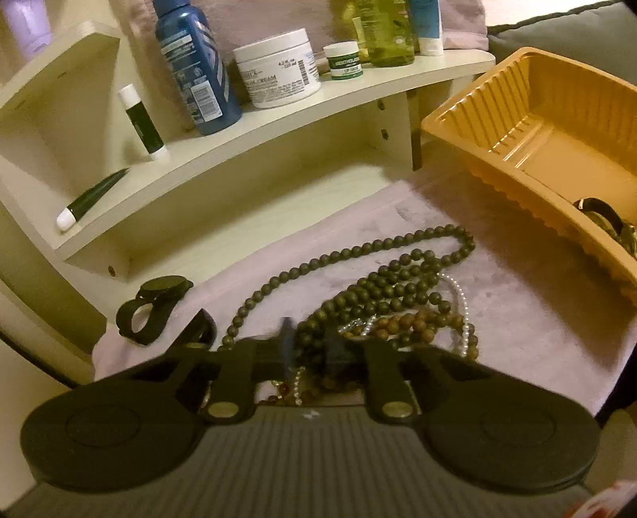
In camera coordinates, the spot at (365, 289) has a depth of 0.181 metres.
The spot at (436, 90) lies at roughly 0.280 metres from the camera.
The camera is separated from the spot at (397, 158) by 0.292 metres.
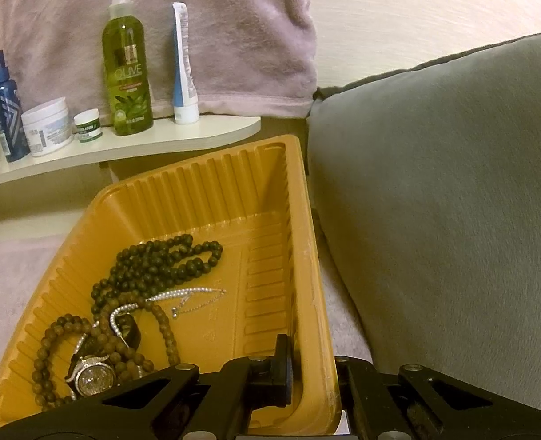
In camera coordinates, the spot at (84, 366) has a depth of 0.175 metres.
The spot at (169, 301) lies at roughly 0.248 metres from the camera.
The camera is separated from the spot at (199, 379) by 0.080 metres.
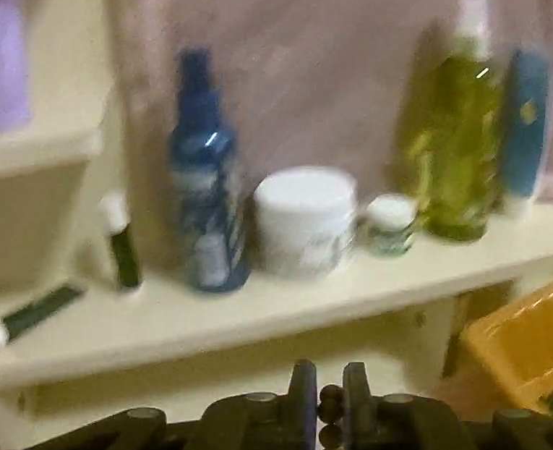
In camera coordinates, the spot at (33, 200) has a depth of 0.340 metres.
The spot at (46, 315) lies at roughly 0.326 metres from the camera.
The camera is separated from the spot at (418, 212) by 0.393 metres.
